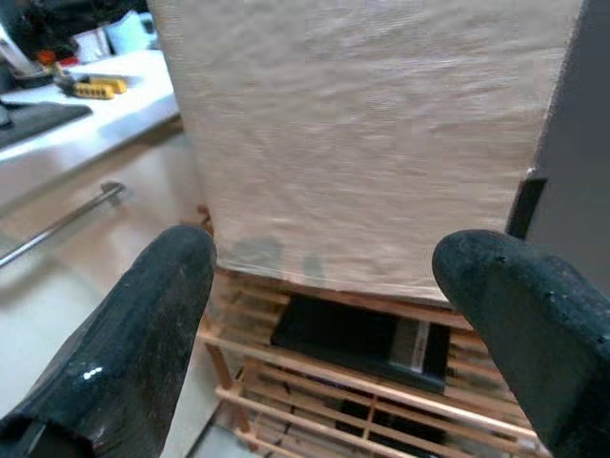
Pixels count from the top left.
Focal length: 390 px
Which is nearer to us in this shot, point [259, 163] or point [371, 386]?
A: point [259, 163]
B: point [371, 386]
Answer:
A
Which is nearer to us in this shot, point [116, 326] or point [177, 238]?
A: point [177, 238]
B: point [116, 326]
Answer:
B
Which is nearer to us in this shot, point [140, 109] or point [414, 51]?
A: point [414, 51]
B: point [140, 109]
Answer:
A
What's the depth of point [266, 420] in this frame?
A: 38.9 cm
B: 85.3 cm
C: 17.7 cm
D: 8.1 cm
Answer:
B
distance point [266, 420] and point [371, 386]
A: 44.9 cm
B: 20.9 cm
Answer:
A
